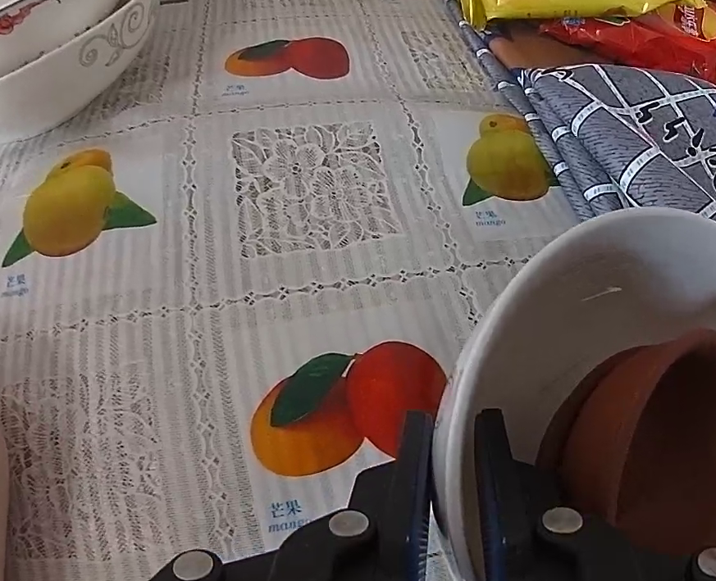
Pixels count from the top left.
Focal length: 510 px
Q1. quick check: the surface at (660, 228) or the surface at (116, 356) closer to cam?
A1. the surface at (660, 228)

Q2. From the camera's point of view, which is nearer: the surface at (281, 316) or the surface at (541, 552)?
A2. the surface at (541, 552)

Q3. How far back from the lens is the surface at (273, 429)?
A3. about 19.2 centimetres

